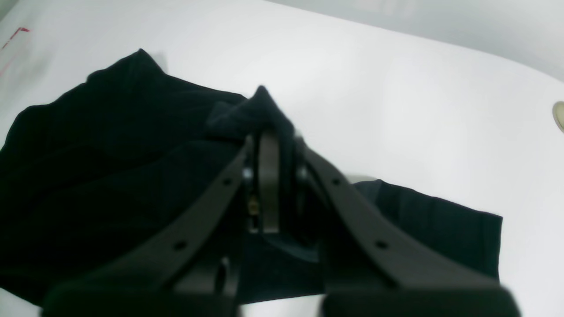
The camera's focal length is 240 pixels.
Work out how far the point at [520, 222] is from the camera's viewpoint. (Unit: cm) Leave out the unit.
28.4
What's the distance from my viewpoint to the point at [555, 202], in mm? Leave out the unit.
293
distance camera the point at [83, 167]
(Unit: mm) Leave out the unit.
277
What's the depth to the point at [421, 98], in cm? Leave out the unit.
35.9
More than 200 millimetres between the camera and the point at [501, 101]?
Yes
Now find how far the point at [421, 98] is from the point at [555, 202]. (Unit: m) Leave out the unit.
0.205
